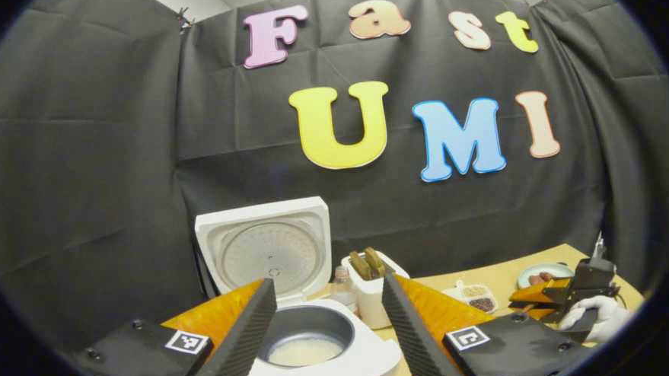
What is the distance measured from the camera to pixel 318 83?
0.85m

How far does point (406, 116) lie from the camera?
0.83 metres

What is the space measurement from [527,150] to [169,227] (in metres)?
1.50

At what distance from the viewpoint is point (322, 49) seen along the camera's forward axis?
33.11 inches

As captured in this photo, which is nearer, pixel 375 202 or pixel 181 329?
pixel 181 329

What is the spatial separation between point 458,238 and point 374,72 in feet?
2.66

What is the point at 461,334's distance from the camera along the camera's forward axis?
2.74 inches

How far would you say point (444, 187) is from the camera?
848 mm

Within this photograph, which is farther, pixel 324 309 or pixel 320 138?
pixel 320 138

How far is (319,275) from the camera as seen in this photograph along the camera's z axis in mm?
528

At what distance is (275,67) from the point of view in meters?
0.86

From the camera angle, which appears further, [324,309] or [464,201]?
[464,201]

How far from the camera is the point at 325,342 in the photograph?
47.1 centimetres

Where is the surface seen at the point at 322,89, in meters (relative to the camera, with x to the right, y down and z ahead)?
(-0.044, -0.418, 0.840)

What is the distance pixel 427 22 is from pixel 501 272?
119.1cm

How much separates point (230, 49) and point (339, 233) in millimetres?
1020

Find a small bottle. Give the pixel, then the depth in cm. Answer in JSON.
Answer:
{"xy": [340, 277], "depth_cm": 57.2}

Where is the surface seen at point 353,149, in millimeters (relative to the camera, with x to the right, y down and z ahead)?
(69, -155, 855)
